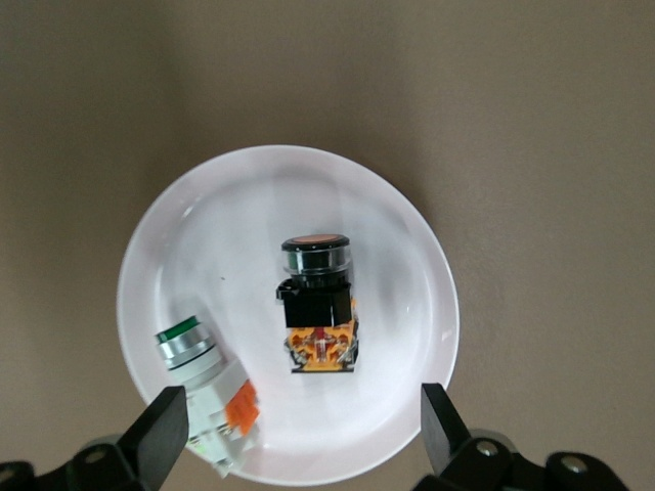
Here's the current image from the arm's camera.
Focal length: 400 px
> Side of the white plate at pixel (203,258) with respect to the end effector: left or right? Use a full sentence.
Compared with the jaws, the white plate at pixel (203,258) is off to the left.
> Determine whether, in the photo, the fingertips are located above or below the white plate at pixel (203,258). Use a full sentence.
In the photo, the fingertips are below the white plate at pixel (203,258).
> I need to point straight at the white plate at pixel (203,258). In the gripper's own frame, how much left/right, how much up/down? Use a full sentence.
The sideways and vertical offset from the gripper's axis to the white plate at pixel (203,258) is 6.1 centimeters left and 4.6 centimeters up.
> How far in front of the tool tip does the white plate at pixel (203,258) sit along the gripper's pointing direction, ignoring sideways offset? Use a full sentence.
In the gripper's forward direction, the gap from the tips to the white plate at pixel (203,258) measures 6.7 centimeters.
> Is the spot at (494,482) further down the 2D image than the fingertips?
Yes.
